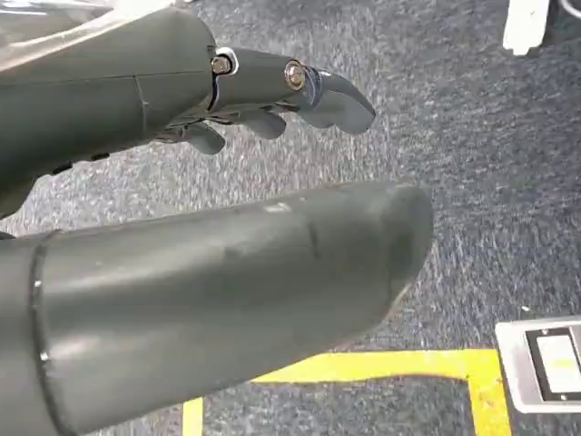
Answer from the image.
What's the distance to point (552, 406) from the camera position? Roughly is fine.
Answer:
547 millimeters.
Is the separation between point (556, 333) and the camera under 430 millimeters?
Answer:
no
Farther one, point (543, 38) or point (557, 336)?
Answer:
Point (543, 38), by depth.
